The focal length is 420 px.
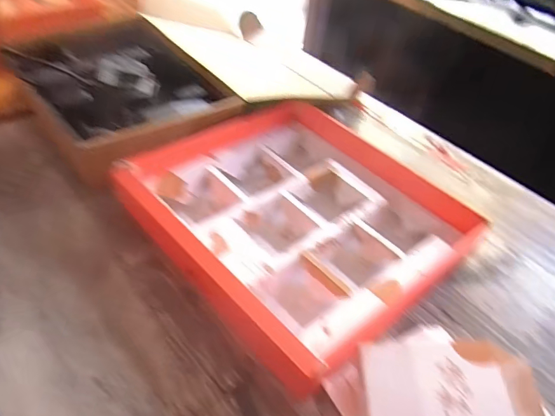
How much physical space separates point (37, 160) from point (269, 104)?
379 mm

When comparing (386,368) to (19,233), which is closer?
(386,368)

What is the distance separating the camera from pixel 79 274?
20.16 inches

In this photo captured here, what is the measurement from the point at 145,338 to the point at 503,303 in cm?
45.2

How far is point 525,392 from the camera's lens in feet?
1.34

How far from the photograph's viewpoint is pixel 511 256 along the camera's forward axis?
61.0cm

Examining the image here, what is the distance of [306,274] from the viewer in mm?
521

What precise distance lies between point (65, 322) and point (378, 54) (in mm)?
1252

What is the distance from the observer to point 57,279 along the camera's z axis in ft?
1.66

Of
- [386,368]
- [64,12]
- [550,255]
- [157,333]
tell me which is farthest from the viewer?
[64,12]

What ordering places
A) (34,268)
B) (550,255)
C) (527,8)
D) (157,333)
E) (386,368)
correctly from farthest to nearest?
(527,8) → (550,255) → (34,268) → (157,333) → (386,368)

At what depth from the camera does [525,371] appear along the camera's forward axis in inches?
16.53

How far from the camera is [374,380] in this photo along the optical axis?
0.39 meters

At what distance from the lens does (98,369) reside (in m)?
0.43

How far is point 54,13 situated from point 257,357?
0.89 metres

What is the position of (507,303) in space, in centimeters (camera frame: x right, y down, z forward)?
(30.2, 12.7, 53.9)

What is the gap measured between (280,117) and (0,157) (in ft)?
1.44

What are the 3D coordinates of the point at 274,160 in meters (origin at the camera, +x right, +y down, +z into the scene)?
(-0.004, -0.068, 0.645)

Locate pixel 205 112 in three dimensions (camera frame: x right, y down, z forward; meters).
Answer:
(-0.110, -0.141, 0.663)

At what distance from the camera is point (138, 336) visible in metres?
0.46

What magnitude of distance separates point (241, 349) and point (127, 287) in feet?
0.53

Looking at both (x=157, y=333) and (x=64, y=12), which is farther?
(x=64, y=12)
